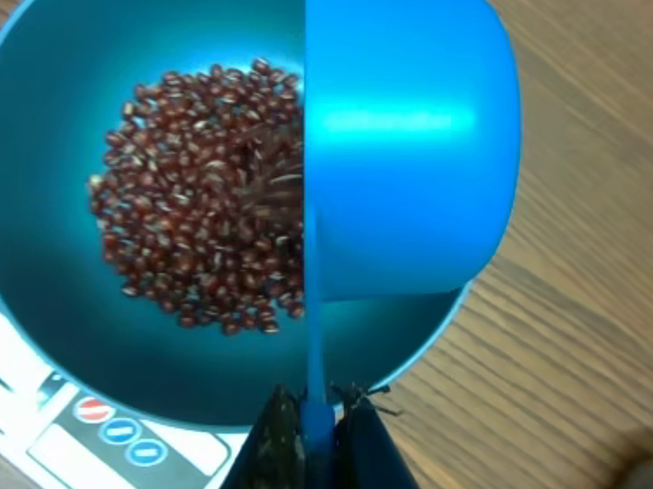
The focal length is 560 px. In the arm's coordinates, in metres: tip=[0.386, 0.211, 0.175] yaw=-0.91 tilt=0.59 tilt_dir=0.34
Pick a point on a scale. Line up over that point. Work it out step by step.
Scale: at (135, 470)
Spot straight below the gripper: (266, 349)
Offset right in the image ≈ -0.051 m
Offset up in the image ≈ -0.054 m
Image right, in the arm's axes = (cos(yaw), sin(yaw)) = (cos(-0.91), sin(-0.91)) = (0.614, -0.790)
Image up, in the arm's axes = (-sin(yaw), cos(yaw)) = (0.790, 0.614)
Move = offset right * image right + offset up * image up = -0.051 * (0.614, -0.790) + (-0.054) * (0.790, 0.614) = (-0.074, 0.007) m
Target = tip + move = (0.386, 0.211) + (-0.074, 0.007) = (0.312, 0.218) m
Distance to move = sqrt((-0.074)^2 + 0.007^2) = 0.074 m
Lined up before moving (within 0.02 m)? 0.074 >= 0.02, so no
